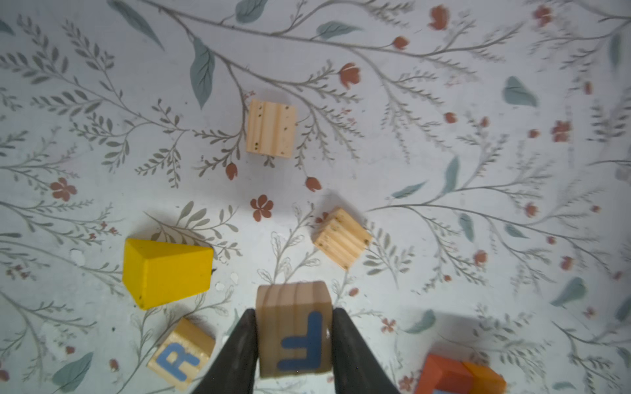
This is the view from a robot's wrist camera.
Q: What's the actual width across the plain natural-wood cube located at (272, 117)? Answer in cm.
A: Something like 2.9 cm.
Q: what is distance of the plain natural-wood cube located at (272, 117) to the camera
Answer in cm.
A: Maybe 13.8 cm.
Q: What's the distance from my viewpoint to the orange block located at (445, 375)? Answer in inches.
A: Depth: 6.4 in.
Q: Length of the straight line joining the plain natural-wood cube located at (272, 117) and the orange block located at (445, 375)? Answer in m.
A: Straight line: 0.211 m.
